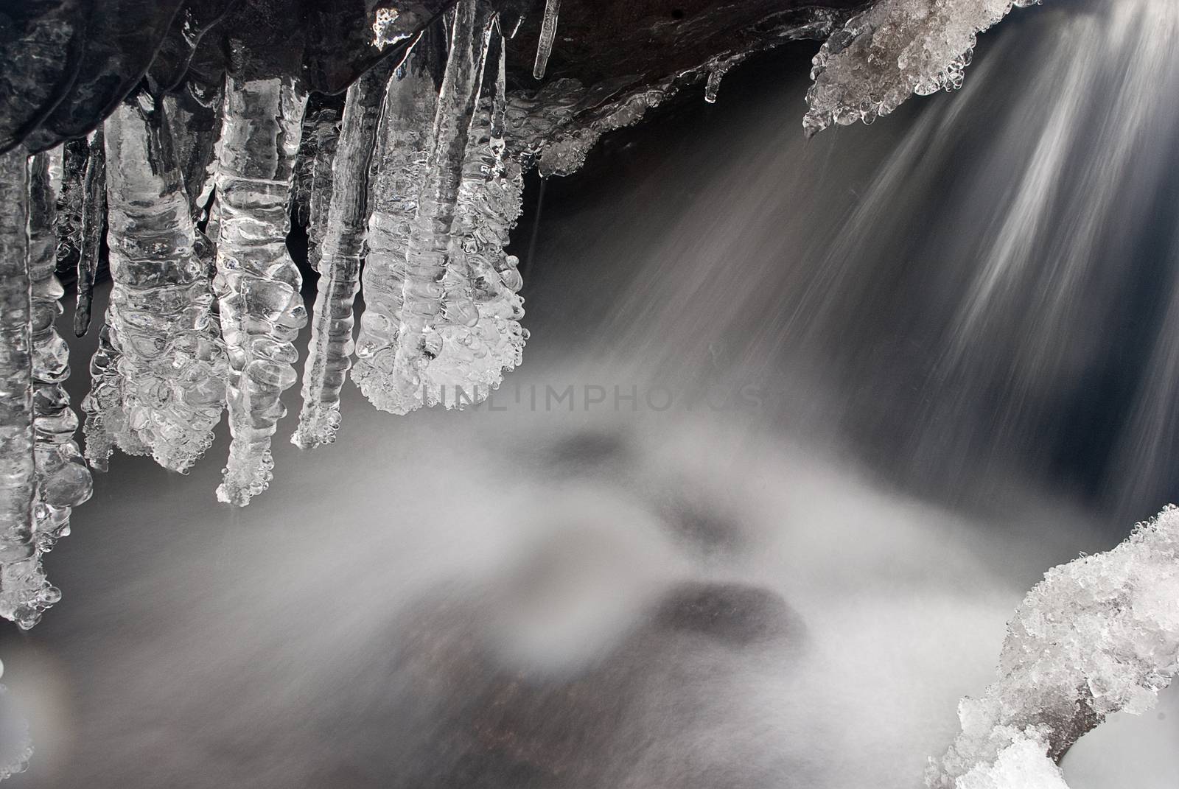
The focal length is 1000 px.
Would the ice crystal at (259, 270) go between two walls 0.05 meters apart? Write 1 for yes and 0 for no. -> 1
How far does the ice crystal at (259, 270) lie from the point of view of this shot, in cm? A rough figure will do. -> 45 centimeters.
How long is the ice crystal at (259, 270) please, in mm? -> 190 millimeters.
